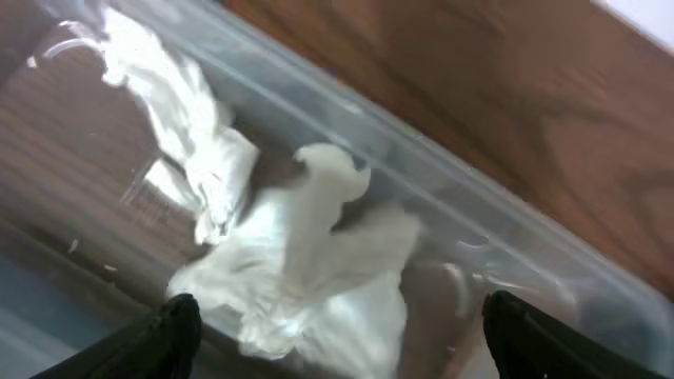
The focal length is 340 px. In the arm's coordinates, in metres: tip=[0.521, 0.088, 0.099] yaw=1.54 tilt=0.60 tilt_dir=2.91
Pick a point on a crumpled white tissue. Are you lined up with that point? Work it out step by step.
Crumpled white tissue: at (306, 253)
Where the gripper would land, going straight down: (318, 281)
Error right in the image ≈ -0.005 m
Error up in the image ≈ 0.013 m
Image right, in the arm's axes = (cos(yaw), sin(yaw)) = (cos(1.54), sin(1.54)) = (0.031, 1.000)
Image up, in the arm's axes = (-sin(yaw), cos(yaw)) = (-1.000, 0.031)
Move = error right × image right + error up × image up = -0.005 × (0.031, 1.000) + 0.013 × (-1.000, 0.031) = (-0.013, -0.005) m
Target = tip + move = (0.521, 0.088) + (-0.013, -0.005) = (0.508, 0.083) m
Distance to move = √((-0.013)² + (-0.005)²) = 0.014 m
Lined up (within 0.02 m)? 0.014 < 0.02, so yes
